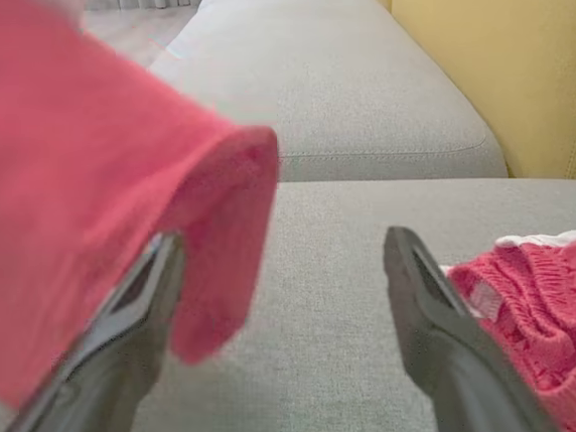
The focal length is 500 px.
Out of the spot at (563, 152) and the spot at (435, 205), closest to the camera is the spot at (435, 205).
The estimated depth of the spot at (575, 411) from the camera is 8.0 inches.
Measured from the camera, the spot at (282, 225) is 15.1 inches away.
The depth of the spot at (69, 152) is 6.3 inches.
